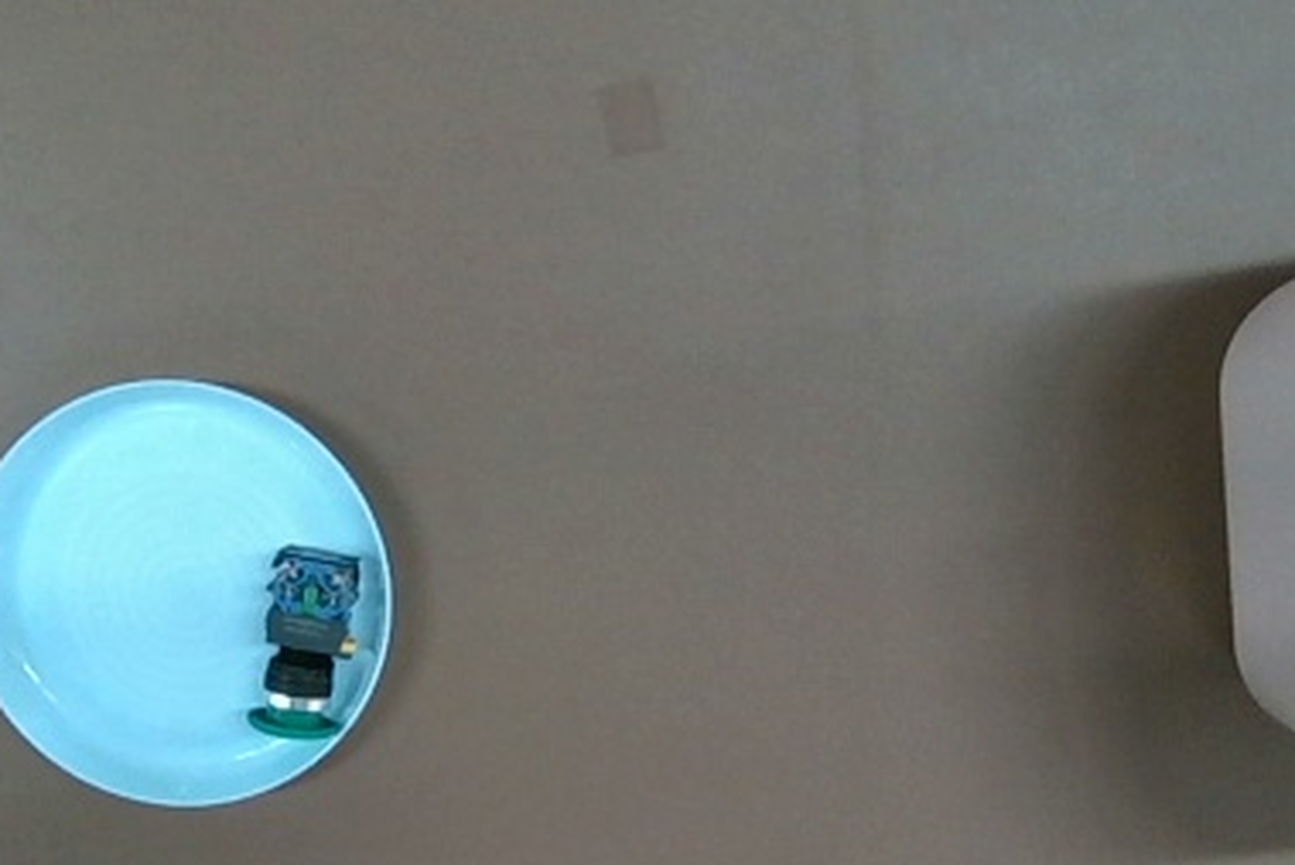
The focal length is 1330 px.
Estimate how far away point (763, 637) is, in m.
0.575
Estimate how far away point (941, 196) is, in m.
0.541
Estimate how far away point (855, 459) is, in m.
0.561
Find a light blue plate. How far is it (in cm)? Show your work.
Pixel: (128, 535)
Edge pixels: (175, 381), (175, 805)
Apparent span = 805 − 381 = 424 px
Actual span ≈ 18.4 cm
Distance = focal length × actual span ÷ apparent span = 1330 × 18.4 ÷ 424 = 57.7 cm
